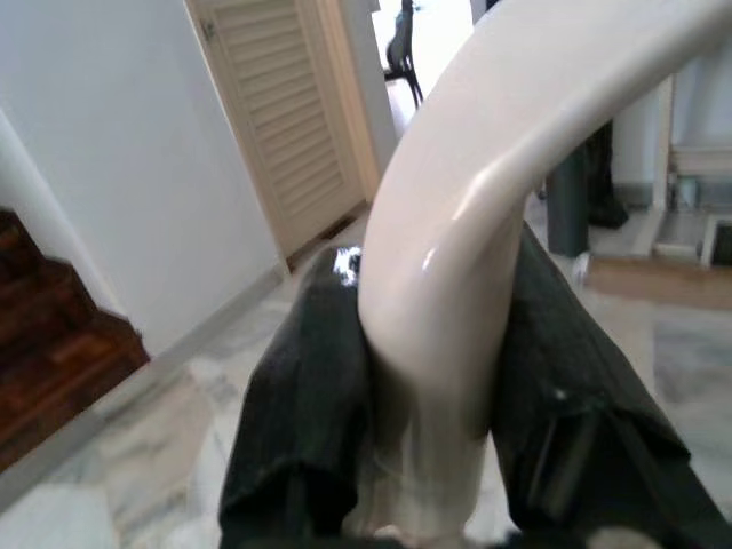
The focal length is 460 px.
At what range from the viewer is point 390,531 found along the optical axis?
74mm

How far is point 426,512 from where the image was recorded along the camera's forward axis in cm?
8.3

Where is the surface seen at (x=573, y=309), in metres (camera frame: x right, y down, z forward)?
(0.029, 0.006, 0.066)

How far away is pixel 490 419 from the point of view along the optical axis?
0.070 m

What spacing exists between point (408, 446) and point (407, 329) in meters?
0.023

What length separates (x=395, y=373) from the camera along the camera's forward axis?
2.47 inches

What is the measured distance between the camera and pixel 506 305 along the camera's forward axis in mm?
62

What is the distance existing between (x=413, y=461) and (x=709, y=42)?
0.077m

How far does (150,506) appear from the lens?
0.987 meters

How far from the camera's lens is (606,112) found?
71mm

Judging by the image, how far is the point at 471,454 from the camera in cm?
7.6

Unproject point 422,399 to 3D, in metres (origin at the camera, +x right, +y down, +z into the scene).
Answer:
(0.007, 0.019, 0.064)

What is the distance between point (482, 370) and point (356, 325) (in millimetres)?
18

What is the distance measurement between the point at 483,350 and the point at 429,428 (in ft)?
0.051
